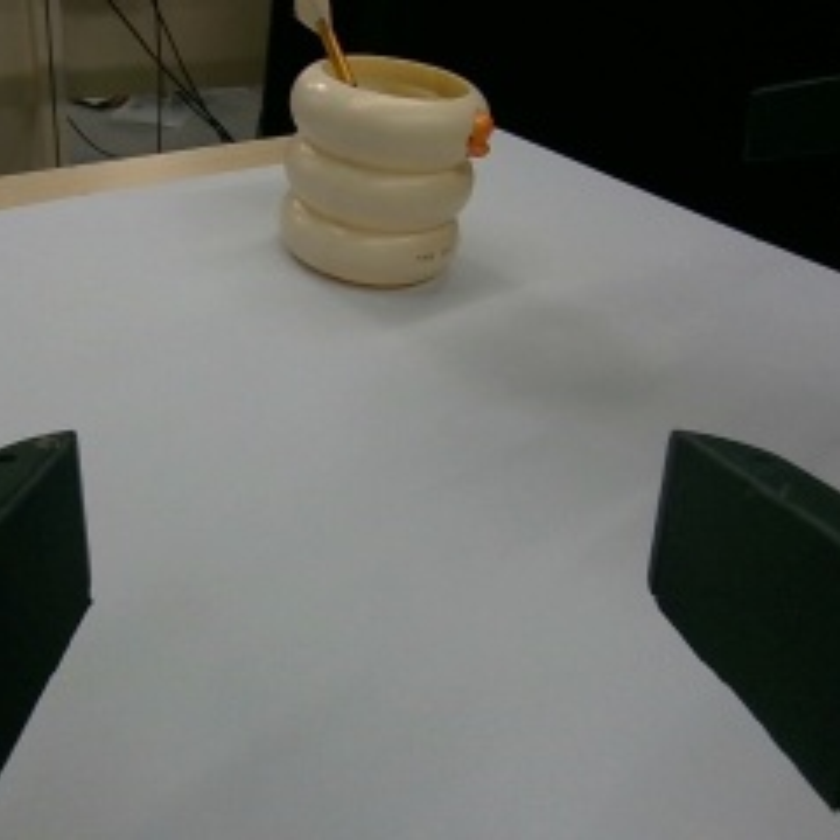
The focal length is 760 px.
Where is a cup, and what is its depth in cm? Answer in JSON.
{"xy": [390, 131], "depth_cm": 35.9}
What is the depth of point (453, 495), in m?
0.296
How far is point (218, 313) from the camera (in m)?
0.381
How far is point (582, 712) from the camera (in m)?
0.227
